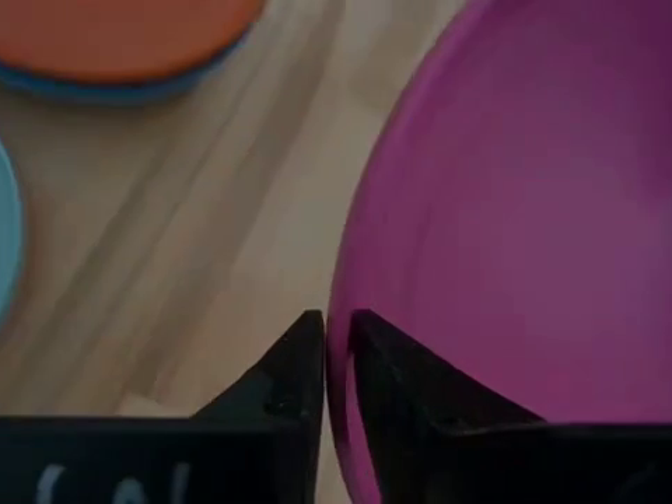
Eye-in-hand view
Operator: In photo terms, if a rope tied to the orange plate located at (84,41) is pulled rightwards, does the orange plate located at (84,41) move away from the centre or toward the centre?
Robot: toward the centre
Operator: Which border of the frame, right or left, lies furthest from the orange plate located at (84,41)?
Robot: right
